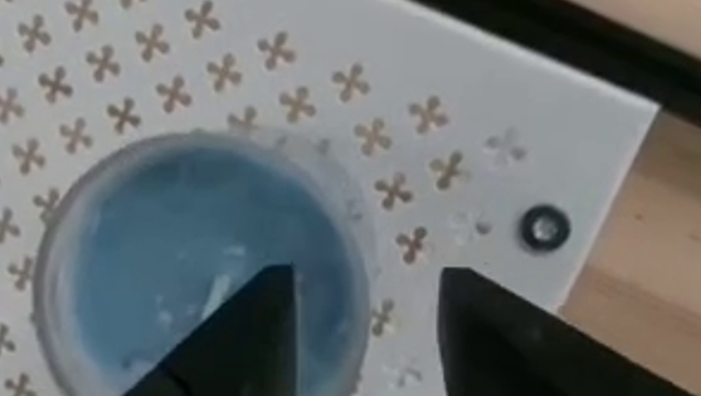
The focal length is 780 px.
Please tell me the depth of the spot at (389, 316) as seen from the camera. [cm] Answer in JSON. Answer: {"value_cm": 15.8}
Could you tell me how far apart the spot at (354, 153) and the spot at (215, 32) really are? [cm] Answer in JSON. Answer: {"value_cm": 3.7}
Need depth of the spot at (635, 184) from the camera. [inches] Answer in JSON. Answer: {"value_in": 12.1}
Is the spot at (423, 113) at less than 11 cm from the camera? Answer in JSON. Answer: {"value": false}
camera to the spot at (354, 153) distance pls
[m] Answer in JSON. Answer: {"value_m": 0.155}
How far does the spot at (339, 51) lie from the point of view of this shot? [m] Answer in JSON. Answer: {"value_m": 0.152}
